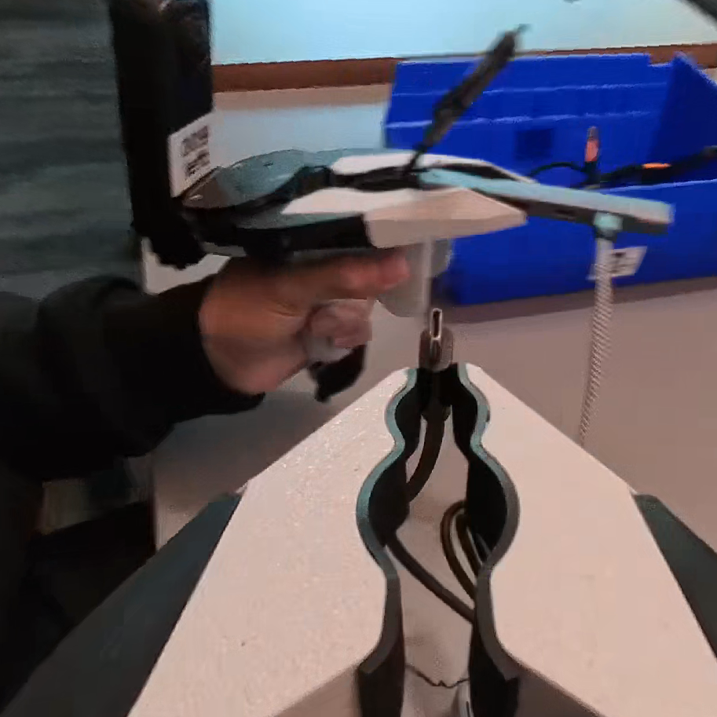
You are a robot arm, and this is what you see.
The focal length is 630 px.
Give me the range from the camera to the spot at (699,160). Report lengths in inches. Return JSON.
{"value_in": 21.1}

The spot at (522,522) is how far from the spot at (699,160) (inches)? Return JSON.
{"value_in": 22.1}

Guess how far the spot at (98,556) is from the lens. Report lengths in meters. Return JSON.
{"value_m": 0.432}

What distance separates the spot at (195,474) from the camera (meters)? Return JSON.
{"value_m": 0.400}

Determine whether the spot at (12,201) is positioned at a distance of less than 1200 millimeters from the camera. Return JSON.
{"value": false}

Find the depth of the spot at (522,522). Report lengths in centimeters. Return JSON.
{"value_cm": 8.5}

